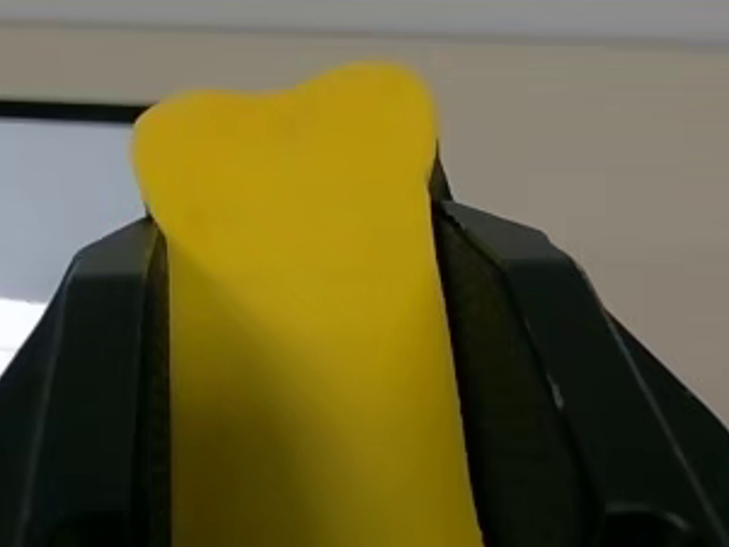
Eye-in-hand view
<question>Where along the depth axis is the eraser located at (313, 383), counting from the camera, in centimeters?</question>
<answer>Looks like 8.8 centimeters.</answer>
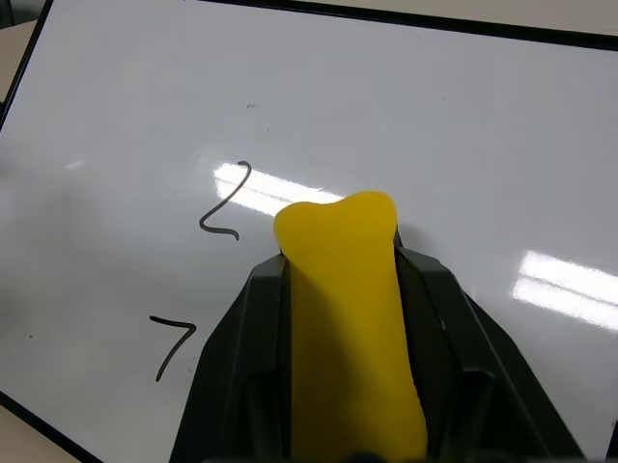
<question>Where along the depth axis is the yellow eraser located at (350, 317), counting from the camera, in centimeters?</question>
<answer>Looks like 8.7 centimeters.</answer>
